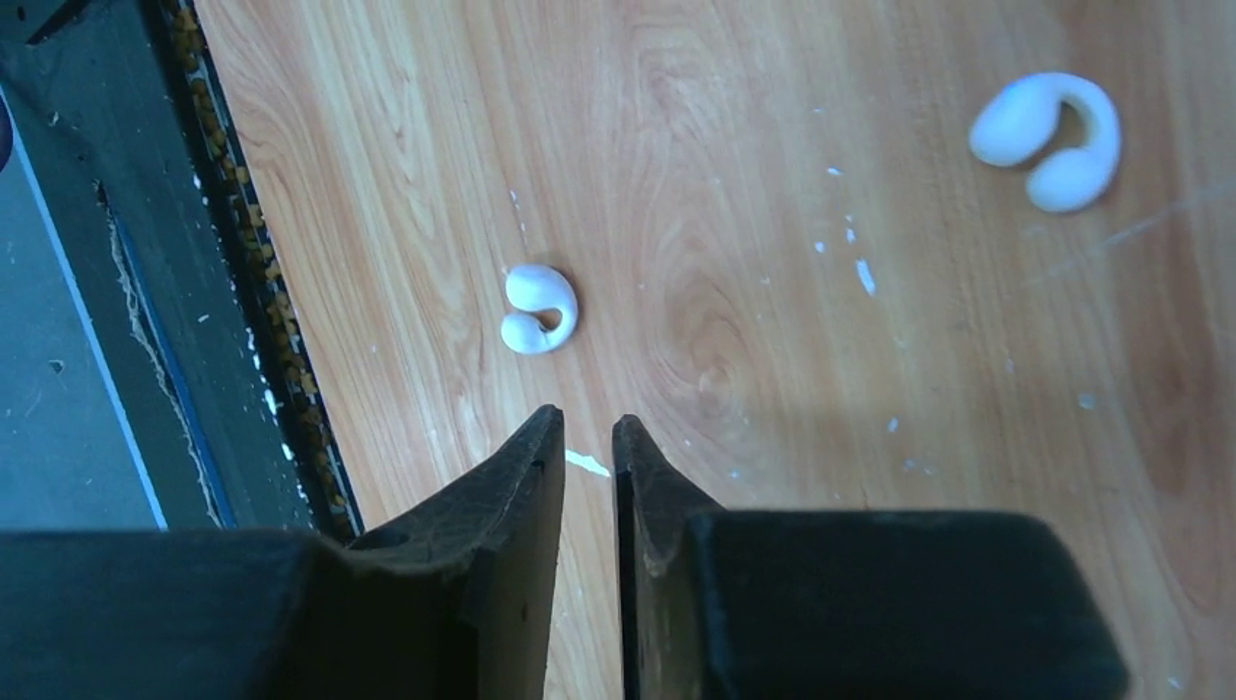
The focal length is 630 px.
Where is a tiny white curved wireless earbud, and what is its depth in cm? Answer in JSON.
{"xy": [1015, 124], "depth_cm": 12.2}
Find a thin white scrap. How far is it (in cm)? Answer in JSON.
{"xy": [580, 460], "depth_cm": 20.4}
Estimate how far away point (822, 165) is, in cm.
15.1
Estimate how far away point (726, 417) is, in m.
0.177
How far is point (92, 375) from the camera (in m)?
0.331
